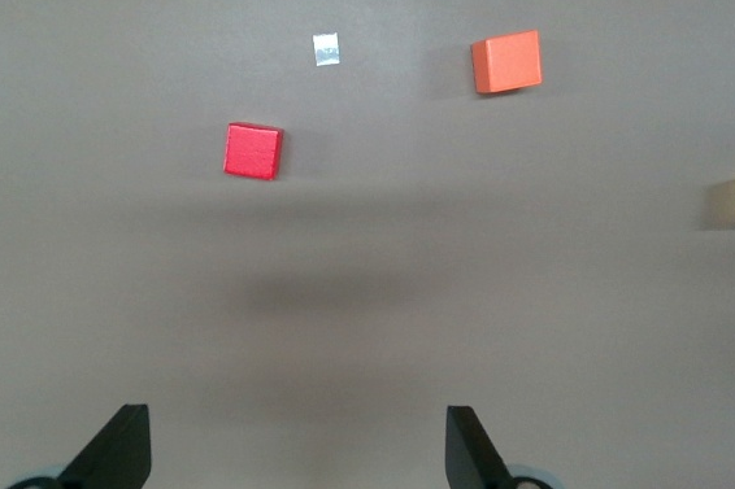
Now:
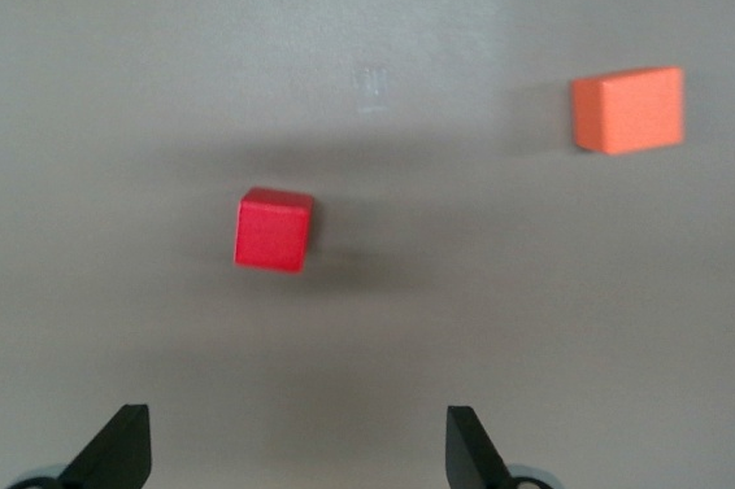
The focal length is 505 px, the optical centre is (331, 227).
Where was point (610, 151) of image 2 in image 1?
[495, 89]
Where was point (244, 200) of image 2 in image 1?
[232, 124]
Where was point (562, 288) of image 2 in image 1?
[473, 203]
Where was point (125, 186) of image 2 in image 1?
[141, 120]
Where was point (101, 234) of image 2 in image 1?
[121, 158]
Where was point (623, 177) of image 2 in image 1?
[513, 116]
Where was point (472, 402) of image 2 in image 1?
[408, 297]
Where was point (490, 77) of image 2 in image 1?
[412, 40]
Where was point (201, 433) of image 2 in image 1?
[194, 326]
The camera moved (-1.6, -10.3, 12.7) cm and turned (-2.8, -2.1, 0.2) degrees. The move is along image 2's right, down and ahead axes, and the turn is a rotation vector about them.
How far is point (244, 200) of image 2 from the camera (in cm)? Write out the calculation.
Match in image 1: (232, 124)
Lens distortion: small
With the camera's turn undone = (232, 124) rotated by (2.8, 2.1, -0.2) degrees = (250, 99)
Shift in y = 99 - 200 = -101 px
Pixels from centre = 99 - 227 = -128 px
Depth = (focal length × move down - pixels from centre × move ahead) / shift = (505 × (-10.3) - (-128) × 12.7) / (-101) = (-5201.5 - (-1625.6)) / (-101) = -3575.9 / (-101) = 35.4 cm
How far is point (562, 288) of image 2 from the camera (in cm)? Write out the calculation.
Match in image 1: (473, 203)
Lens distortion: small
With the camera's turn undone = (473, 203) rotated by (2.8, 2.1, -0.2) degrees = (494, 177)
Shift in y = 177 - 288 = -111 px
Pixels from centre = 177 - 227 = -50 px
Depth = (focal length × move down - pixels from centre × move ahead) / shift = (505 × (-10.3) - (-50) × 12.7) / (-111) = (-5201.5 - (-635)) / (-111) = -4566.5 / (-111) = 41.1 cm
